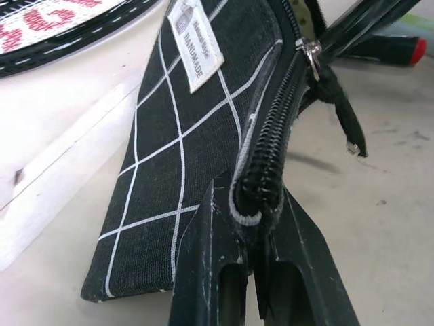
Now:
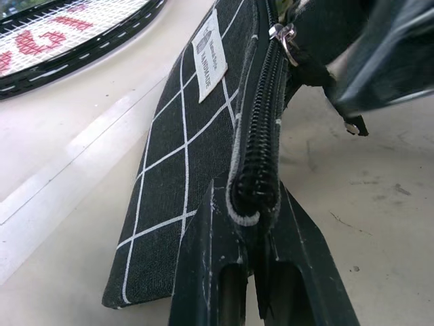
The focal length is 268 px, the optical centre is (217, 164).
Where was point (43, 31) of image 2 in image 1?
[50, 9]
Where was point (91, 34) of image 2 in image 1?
[100, 11]
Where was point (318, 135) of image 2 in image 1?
hidden
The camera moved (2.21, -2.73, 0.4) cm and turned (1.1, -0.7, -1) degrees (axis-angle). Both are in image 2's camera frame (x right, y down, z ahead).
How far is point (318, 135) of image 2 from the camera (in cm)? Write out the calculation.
Same point in image 1: hidden, so can't triangulate
Depth by eye ≈ 17.2 cm
